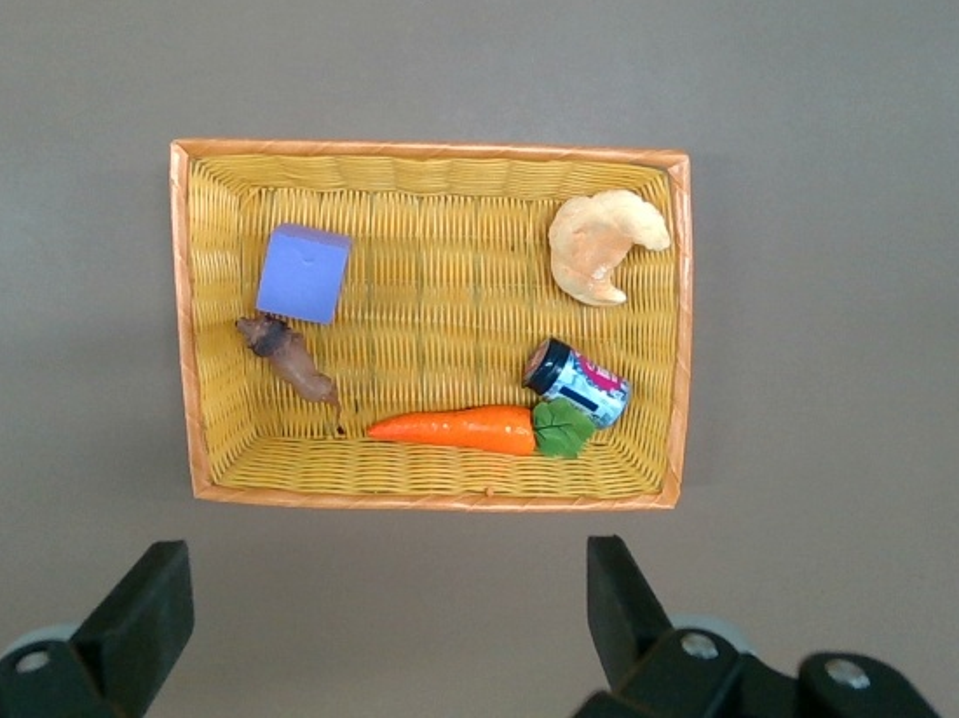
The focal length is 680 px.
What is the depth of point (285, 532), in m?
0.61
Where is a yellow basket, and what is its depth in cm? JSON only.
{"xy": [450, 300], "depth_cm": 57.8}
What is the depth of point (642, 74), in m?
0.56
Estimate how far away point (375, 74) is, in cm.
56.3
